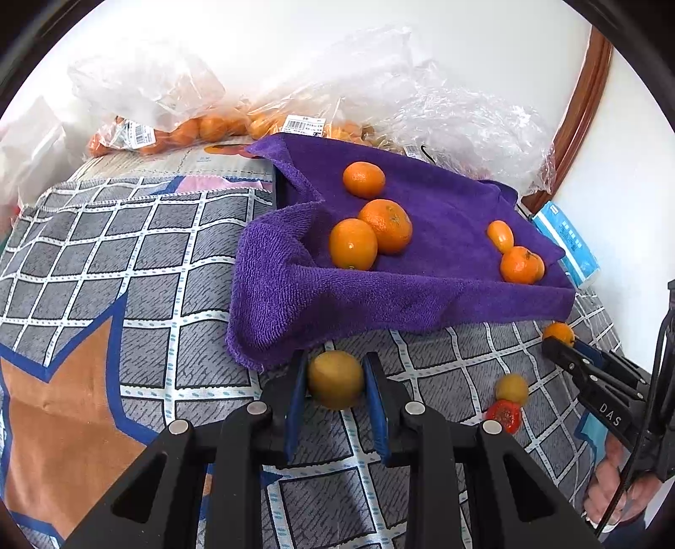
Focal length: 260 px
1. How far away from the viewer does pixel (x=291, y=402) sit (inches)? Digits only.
3.2
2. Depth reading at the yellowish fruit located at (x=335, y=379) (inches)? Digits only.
4.0
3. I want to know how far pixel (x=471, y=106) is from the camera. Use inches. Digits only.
9.9
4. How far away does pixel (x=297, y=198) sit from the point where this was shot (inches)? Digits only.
6.9
